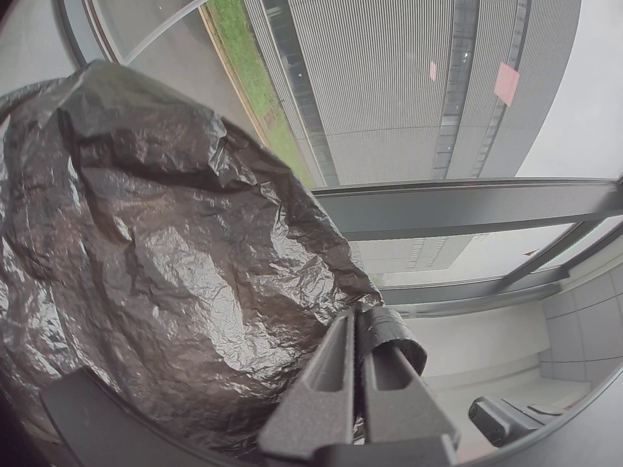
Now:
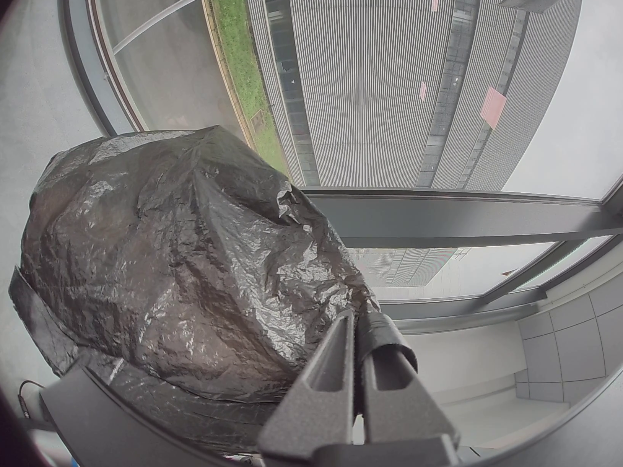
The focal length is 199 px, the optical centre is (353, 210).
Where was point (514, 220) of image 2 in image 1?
[533, 205]
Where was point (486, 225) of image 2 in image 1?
[507, 211]
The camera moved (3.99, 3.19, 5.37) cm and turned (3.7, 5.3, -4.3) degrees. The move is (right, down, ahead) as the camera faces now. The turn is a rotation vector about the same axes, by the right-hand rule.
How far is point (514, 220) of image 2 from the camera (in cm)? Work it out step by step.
Same point in image 1: (533, 205)
Lens distortion: too large to triangulate
Estimated depth ≈ 61.7 cm
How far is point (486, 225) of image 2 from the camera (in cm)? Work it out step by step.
Same point in image 1: (507, 211)
Lens distortion: too large to triangulate
Estimated depth ≈ 59.9 cm
